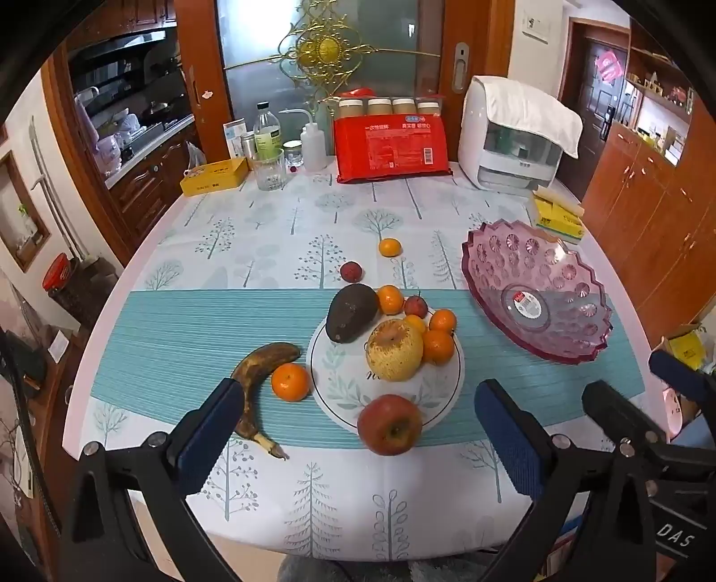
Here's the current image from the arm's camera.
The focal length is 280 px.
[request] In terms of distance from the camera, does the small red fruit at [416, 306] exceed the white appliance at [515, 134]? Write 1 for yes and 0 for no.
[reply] 0
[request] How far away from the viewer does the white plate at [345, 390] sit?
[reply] 318 mm.
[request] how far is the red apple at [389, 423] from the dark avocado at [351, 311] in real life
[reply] 141 mm.
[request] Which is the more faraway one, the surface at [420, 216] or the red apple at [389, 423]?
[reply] The surface at [420, 216].
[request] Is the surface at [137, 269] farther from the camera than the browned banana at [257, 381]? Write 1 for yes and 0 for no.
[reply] 1
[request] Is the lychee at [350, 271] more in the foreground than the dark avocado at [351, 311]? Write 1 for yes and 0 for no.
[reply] 0
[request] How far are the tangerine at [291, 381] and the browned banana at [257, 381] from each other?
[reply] 53 mm.
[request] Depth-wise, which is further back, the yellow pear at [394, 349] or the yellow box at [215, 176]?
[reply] The yellow box.
